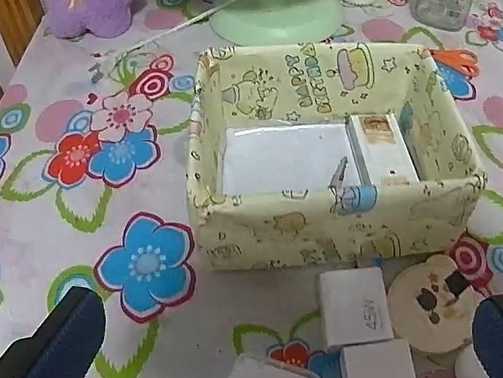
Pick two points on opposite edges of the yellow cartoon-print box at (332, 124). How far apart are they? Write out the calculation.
True size ~ 17.8 cm
Edges: (329, 43), (339, 260)
Apparent size = sqrt((339 - 329)**2 + (260 - 43)**2) = 217 px
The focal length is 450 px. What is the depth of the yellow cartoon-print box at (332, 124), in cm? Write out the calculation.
Depth = focal length * true size / apparent size = 450 * 17.8 / 217 = 36.9 cm
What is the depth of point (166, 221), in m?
0.367
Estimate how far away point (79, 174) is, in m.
0.397
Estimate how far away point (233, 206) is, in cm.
26.0
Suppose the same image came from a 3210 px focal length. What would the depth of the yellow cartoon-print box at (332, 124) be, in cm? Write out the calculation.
Depth = focal length * true size / apparent size = 3210 * 17.8 / 217 = 263.3 cm
